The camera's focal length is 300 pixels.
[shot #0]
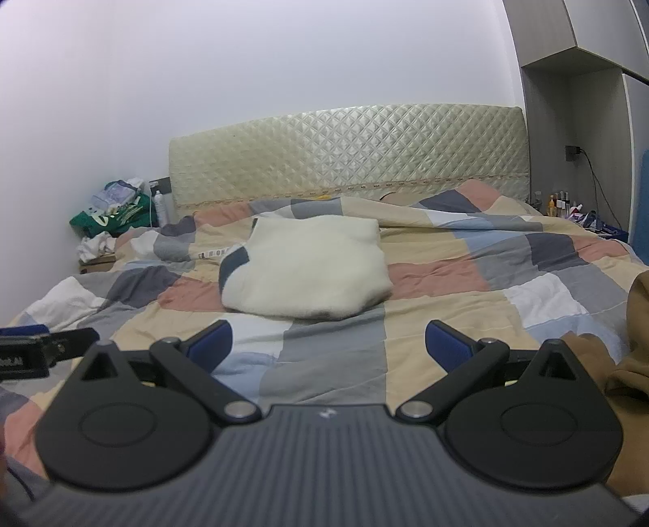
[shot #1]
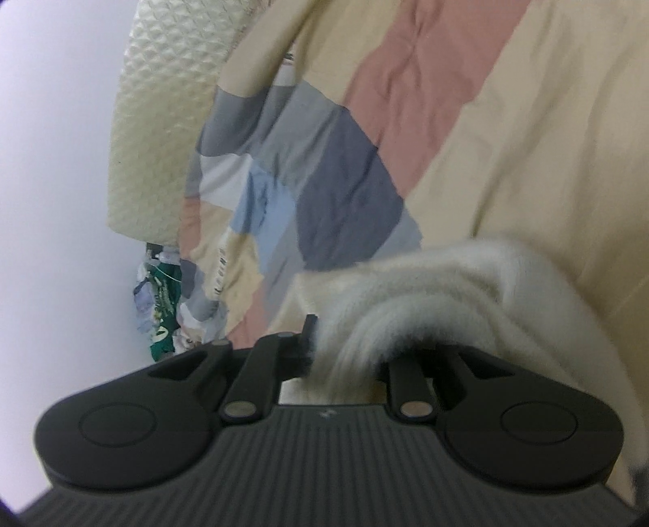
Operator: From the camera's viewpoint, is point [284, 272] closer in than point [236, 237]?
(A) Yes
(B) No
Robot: A
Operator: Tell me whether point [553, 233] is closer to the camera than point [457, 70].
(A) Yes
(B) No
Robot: A
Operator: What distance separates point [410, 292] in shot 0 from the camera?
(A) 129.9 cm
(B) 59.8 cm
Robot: B
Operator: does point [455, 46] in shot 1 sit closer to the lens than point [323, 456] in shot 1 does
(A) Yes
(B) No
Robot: B
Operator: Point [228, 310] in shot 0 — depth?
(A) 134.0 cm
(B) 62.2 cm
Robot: B
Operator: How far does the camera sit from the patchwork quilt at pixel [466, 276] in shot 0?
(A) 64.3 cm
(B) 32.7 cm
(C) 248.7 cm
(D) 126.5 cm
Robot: A
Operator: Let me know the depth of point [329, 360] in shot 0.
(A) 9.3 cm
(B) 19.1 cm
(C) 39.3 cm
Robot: C
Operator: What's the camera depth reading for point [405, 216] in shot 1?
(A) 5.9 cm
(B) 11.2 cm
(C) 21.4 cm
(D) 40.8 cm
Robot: C
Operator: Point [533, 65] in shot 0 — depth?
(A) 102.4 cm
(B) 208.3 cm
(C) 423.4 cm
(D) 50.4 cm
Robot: A
